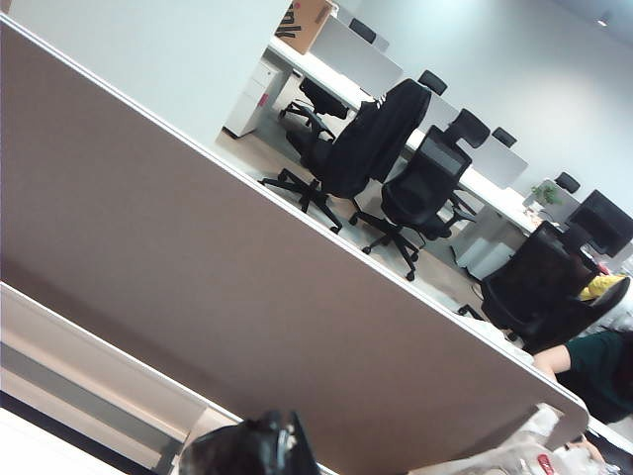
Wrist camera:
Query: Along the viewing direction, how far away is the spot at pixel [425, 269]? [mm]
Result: Around 3665mm.
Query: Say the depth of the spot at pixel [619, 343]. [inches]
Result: It's roughly 57.1in from the lens.
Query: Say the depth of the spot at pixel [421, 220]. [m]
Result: Roughly 3.200m.
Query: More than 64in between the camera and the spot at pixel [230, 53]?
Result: Yes.
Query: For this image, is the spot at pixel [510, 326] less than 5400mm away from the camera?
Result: Yes.
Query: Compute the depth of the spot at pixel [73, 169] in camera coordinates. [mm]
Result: It's about 515mm away.
